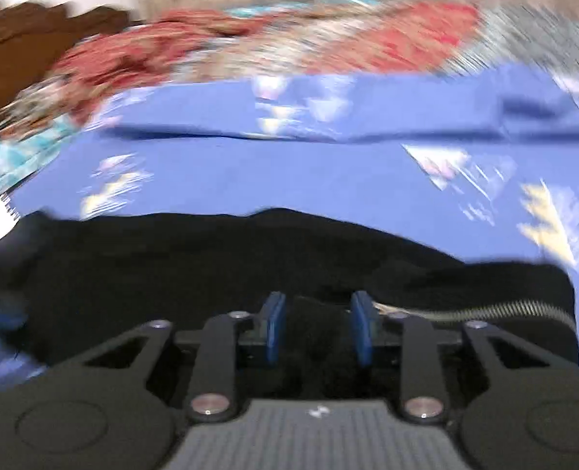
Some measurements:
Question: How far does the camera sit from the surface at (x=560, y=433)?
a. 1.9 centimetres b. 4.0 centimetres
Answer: b. 4.0 centimetres

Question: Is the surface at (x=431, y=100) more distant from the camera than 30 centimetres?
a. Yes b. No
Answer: a. Yes

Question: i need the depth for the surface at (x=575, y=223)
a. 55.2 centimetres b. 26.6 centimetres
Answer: b. 26.6 centimetres

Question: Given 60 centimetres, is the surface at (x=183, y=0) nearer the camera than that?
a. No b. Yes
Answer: a. No

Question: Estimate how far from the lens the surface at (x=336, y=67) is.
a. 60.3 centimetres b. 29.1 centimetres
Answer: a. 60.3 centimetres

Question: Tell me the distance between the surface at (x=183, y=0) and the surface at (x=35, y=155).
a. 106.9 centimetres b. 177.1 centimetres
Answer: a. 106.9 centimetres

